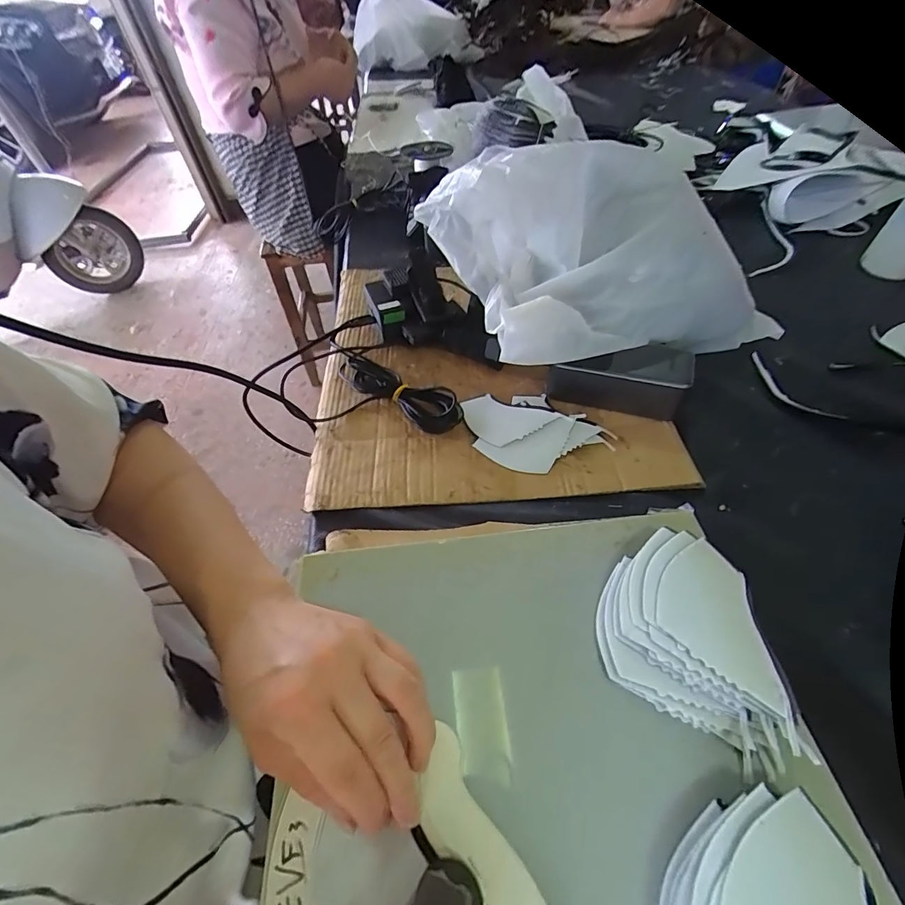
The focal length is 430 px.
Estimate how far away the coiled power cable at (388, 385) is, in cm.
46.2
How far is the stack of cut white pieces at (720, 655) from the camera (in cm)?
25.5
